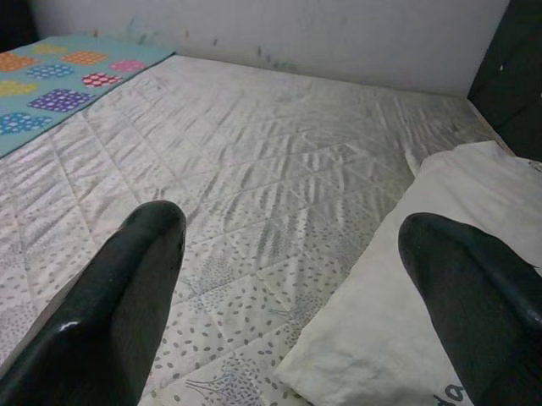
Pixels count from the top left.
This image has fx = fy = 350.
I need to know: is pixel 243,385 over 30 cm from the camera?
Yep.

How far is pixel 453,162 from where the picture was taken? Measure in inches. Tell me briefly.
Pixel 453,162 lies at roughly 24.6 in from the camera.

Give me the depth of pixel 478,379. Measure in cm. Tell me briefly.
Measured from the camera, pixel 478,379 is 7.0 cm away.

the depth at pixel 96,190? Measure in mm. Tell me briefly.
From where the picture was taken, pixel 96,190 is about 669 mm away.

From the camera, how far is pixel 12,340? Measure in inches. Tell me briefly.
From the lens, pixel 12,340 is about 16.7 in away.

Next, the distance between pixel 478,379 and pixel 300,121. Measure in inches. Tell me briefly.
In the real scene, pixel 478,379 and pixel 300,121 are separated by 39.2 in, point to point.

